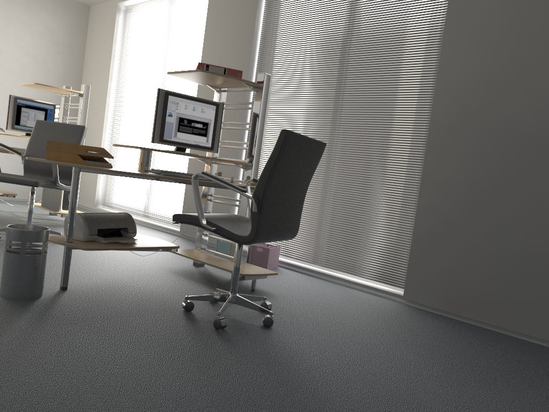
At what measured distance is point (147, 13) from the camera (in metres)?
6.23

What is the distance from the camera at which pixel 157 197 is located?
6098mm

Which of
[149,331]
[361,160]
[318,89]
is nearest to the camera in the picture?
[149,331]

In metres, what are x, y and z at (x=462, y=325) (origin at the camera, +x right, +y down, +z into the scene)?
(1.26, 0.80, 3.18)

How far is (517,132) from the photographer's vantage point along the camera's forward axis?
10.3ft

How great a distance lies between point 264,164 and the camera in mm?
4743

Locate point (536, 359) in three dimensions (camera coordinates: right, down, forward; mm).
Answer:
(1466, 857, 2661)

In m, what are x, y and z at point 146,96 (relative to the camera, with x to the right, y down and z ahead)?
(-1.71, -1.46, 6.37)

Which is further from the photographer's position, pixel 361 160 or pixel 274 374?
pixel 361 160

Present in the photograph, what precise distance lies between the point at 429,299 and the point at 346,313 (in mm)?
777

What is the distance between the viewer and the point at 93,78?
6973 millimetres

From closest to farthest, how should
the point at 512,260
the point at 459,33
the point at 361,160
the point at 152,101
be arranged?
the point at 512,260
the point at 459,33
the point at 361,160
the point at 152,101

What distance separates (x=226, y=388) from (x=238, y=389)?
0.05 metres

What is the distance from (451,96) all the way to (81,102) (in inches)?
157

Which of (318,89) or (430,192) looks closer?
(430,192)

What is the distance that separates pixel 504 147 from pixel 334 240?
1.55 metres

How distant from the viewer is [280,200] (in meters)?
2.50

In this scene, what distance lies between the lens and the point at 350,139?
408cm

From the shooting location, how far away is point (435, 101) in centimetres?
353

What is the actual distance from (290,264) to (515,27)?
2561 millimetres

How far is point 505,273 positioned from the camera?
315cm

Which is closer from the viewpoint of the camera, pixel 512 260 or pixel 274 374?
pixel 274 374

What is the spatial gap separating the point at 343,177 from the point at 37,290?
2.53 meters
